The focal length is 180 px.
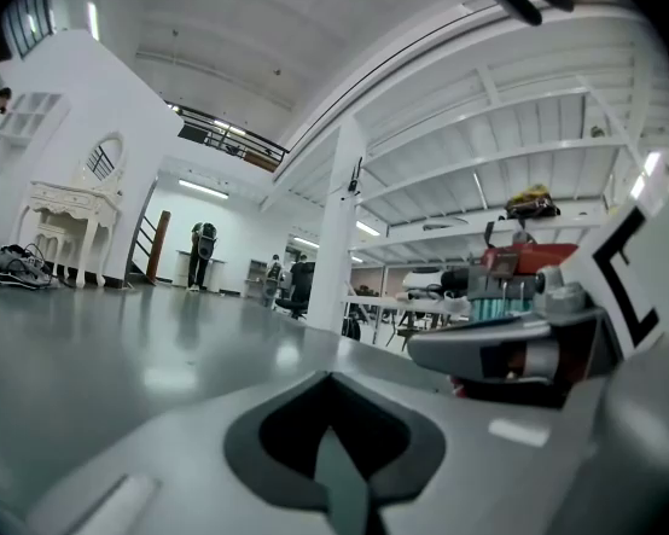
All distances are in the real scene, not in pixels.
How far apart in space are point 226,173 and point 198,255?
69.17 inches

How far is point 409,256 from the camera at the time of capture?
1.473 meters

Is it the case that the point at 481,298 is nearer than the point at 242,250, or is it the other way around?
the point at 481,298

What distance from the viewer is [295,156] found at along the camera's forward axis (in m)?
2.992

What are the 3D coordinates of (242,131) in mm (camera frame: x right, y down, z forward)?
(-2029, -3137, 3339)

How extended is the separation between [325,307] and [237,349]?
86.0 cm

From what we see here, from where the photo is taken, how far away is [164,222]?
2371 mm

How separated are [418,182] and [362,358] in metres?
1.144

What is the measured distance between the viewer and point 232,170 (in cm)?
325.3

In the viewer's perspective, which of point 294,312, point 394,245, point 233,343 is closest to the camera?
point 233,343

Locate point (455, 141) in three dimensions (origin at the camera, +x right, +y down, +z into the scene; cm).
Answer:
(94.3, -98.6, 113.4)

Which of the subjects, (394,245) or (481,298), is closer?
(481,298)

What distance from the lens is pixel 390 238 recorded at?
1.180 metres

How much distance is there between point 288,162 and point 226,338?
11.187ft

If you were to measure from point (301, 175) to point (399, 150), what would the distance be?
88.20 inches

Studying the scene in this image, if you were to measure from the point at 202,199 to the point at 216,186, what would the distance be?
0.505m

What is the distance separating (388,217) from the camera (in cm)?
177.1

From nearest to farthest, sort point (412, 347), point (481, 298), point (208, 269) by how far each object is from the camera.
point (412, 347) < point (481, 298) < point (208, 269)

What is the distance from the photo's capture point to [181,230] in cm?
340.4

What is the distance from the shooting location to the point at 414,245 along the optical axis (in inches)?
45.92

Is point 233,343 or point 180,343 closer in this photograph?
point 180,343

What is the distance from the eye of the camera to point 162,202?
3089mm

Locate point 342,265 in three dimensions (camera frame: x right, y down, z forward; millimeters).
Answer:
(65, -21, 1492)
